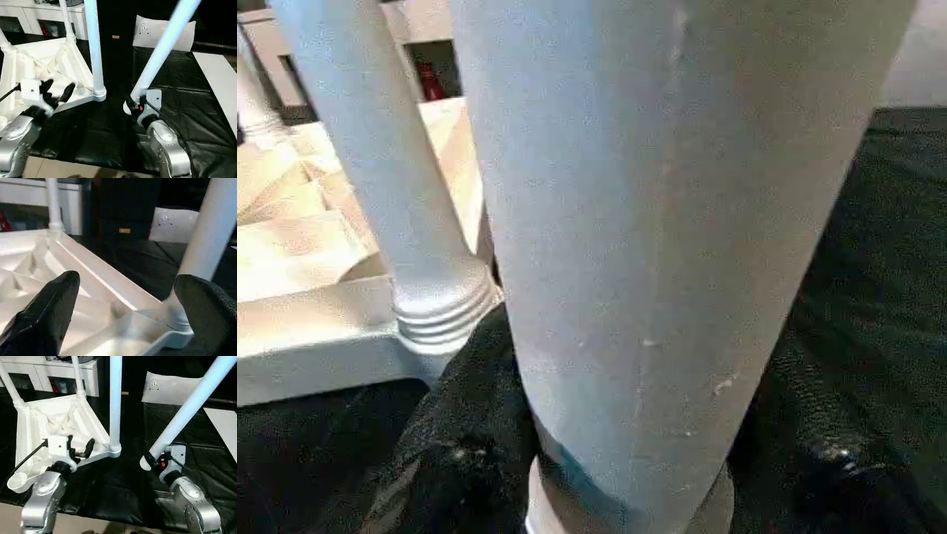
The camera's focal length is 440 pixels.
**How far off is the held leg at (681, 223) from whoever took this picture?
[A] 1.0 inches
[B] 4.2 inches
[C] 1.7 inches
[D] 2.7 inches**
C

**What's nearer the camera in this picture, the point at (461, 468) or the point at (286, 386)?
[A] the point at (461, 468)
[B] the point at (286, 386)**
A

**How much distance separates the camera from the point at (576, 39)?
[A] 0.7 inches
[B] 1.4 inches**
B

**Which would the camera see as farther away: the point at (282, 375) or the point at (819, 480)?
[A] the point at (282, 375)
[B] the point at (819, 480)**
A

**The point at (310, 386) is how far from the camera?
[A] 9.0 inches
[B] 28.8 inches
[C] 16.1 inches
[D] 5.0 inches**
A

**How much distance separates the camera from the point at (400, 371)?
[A] 6.5 inches
[B] 9.0 inches**
B

**How far apart are the point at (576, 39) and the held leg at (681, 223) in real space, point to point?
[A] 0.3 inches
[B] 1.6 inches
[C] 3.4 inches
[D] 0.7 inches**
D

